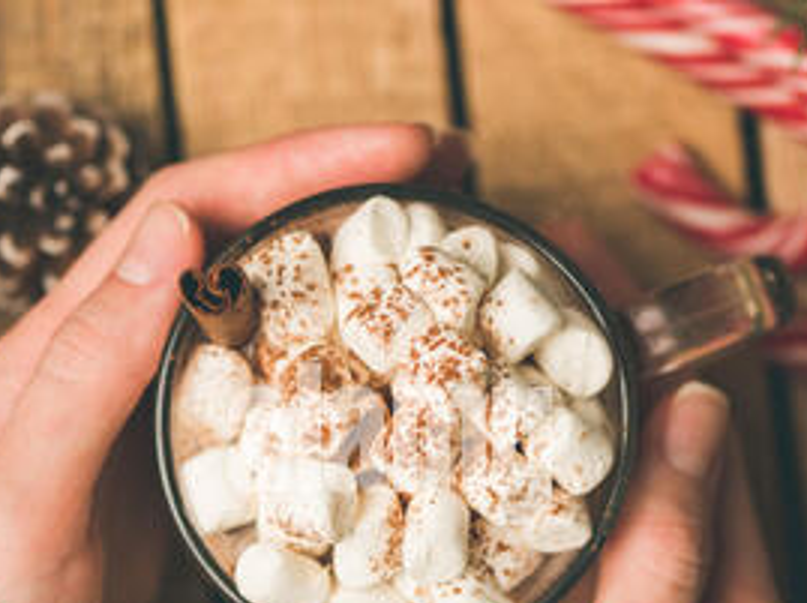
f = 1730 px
The real-world length of the black rim mug at (637, 364) comes to approximately 132 millimeters.
The width across the black rim mug at (637, 364) works out to 83 millimeters.
The real-world distance between the pine cone at (28, 193) and the black rim mug at (637, 364) is approximately 141 millimeters.
Ranking the mug of hot chocolate at (415, 418) and the pine cone by depth, the farther comes out as the pine cone.
